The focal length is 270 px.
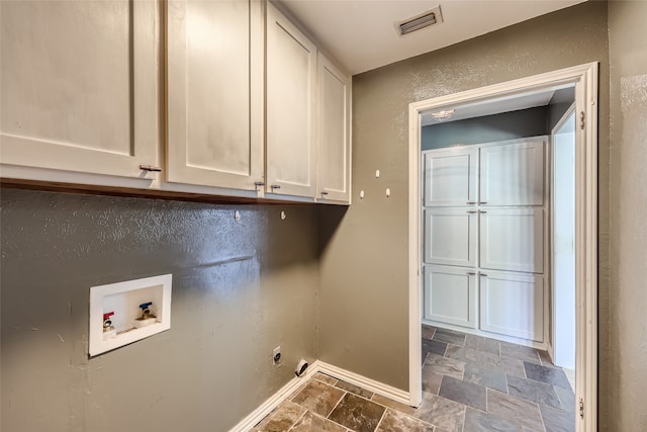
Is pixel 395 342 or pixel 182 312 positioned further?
pixel 395 342

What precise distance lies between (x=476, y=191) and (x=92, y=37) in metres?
3.23

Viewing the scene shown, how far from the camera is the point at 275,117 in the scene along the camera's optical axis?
4.44 ft

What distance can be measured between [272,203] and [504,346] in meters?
2.75

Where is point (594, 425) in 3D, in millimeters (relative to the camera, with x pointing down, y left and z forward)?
(1039, -1347, 1347)

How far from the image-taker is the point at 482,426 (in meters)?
1.69

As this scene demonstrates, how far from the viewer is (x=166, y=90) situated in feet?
2.96

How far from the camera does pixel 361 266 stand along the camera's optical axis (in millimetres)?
2096

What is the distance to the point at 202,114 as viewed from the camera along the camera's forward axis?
1.02 meters

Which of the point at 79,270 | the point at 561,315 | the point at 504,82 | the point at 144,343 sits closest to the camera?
the point at 79,270

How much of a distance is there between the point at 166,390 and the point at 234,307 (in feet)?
1.58

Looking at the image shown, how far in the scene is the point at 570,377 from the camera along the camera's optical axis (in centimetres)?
221

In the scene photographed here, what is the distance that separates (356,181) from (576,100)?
1315mm

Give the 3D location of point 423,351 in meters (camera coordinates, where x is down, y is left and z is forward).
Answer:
(1.32, -0.97, 2.64)

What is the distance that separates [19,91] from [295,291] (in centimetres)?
175

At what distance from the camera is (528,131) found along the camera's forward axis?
112 inches

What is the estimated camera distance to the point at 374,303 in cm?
205

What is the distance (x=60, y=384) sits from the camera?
0.97 meters

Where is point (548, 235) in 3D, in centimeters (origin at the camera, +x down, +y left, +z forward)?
(19, -218, 263)

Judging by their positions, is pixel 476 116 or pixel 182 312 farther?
pixel 476 116

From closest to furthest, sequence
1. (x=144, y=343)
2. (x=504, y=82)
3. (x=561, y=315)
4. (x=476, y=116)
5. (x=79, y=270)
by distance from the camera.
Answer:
1. (x=79, y=270)
2. (x=144, y=343)
3. (x=504, y=82)
4. (x=561, y=315)
5. (x=476, y=116)

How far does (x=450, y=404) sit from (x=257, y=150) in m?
2.11

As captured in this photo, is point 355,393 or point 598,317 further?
point 355,393
